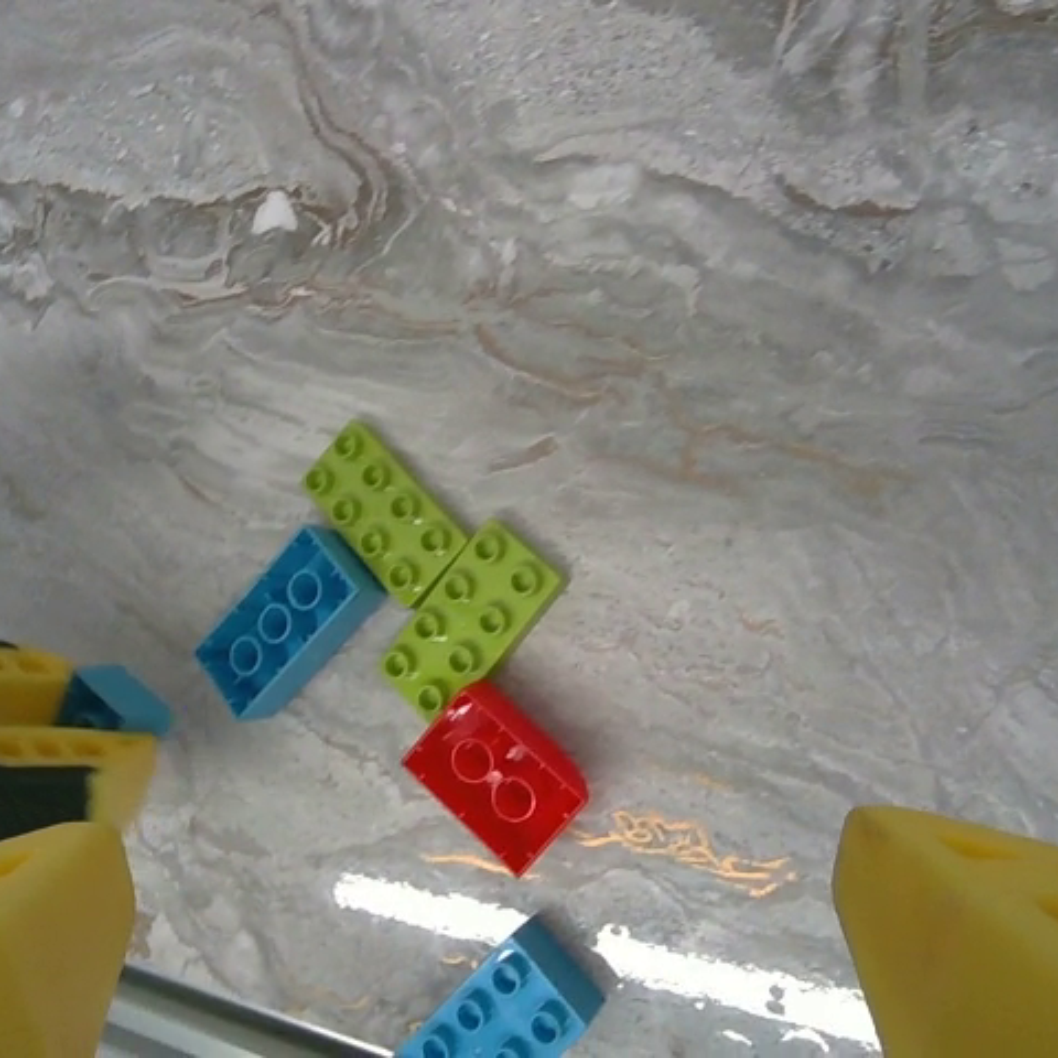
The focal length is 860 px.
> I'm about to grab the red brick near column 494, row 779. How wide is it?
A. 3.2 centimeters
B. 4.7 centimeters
B
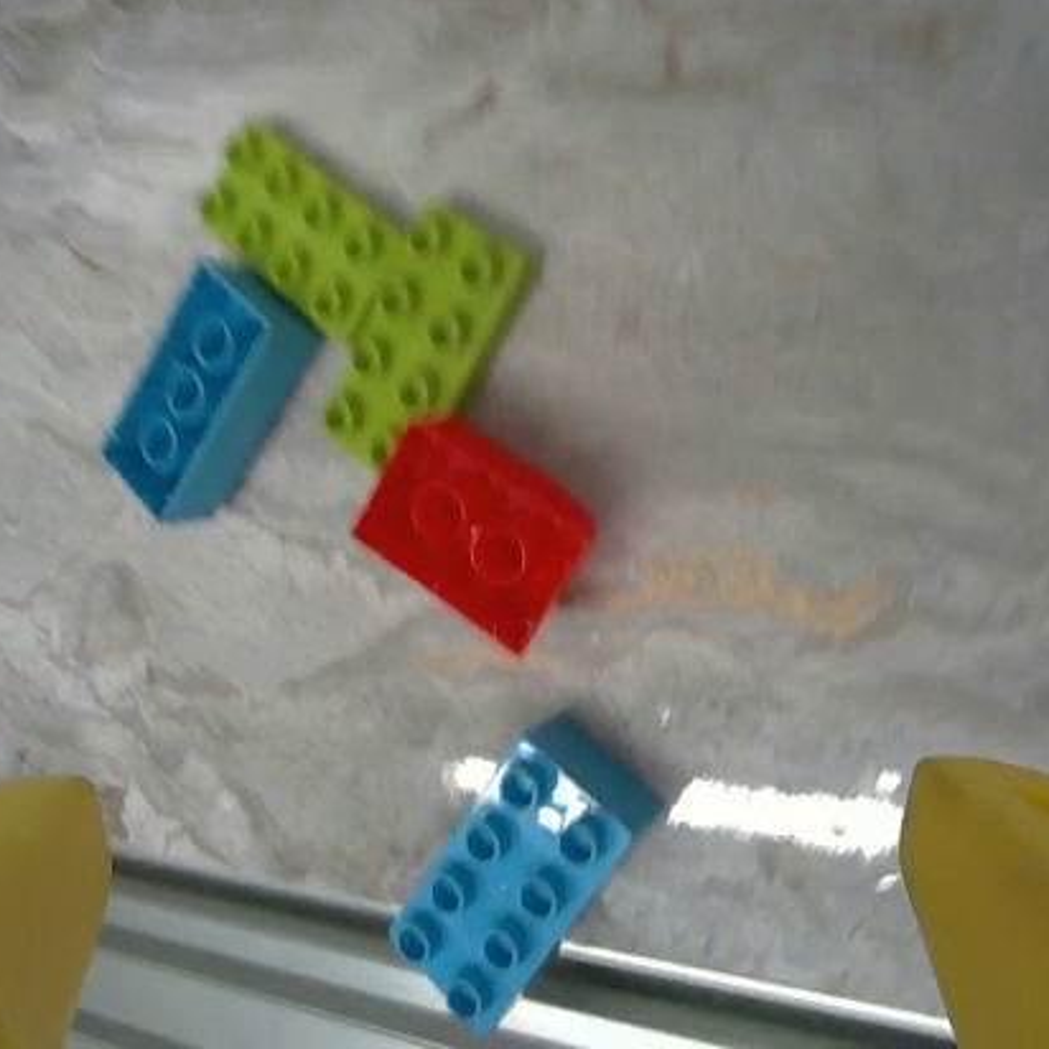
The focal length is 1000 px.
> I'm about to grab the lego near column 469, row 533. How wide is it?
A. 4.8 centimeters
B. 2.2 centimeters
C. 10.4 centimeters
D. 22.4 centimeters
A
